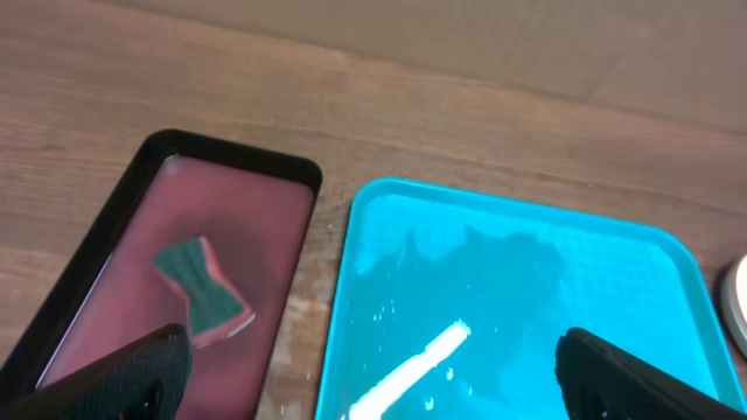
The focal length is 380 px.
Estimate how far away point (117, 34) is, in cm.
50.8
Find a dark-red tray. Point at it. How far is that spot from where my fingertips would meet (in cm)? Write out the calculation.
Where the fingertips would meet: pixel (371, 345), depth: about 9.5 cm
Dark-red tray: pixel (239, 222), depth: about 39.6 cm
Ahead = object depth - fingertip depth = 39.6 - 9.5 = 30.1 cm
Right of the fingertips: about -14.1 cm
Down from the fingertips: about -2.2 cm
Distance = sqrt(ahead^2 + right^2 + down^2) = sqrt(30.1^2 + (-14.1)^2 + (-2.2)^2) = 33.3 cm
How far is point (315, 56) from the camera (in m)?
0.542
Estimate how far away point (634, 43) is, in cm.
49.9
